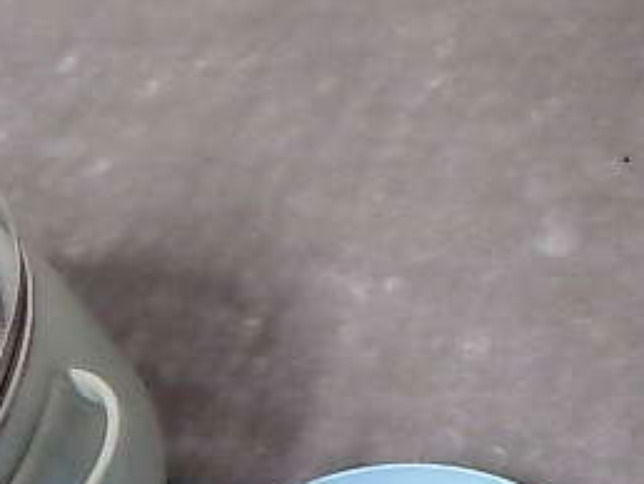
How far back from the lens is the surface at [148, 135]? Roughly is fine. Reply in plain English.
Around 26 inches.
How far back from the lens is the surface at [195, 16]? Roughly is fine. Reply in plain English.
Around 29 inches.
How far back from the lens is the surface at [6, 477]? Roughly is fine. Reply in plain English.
Around 14 inches.
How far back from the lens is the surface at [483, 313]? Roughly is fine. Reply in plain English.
Around 19 inches.
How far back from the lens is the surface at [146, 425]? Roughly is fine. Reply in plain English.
Around 17 inches.
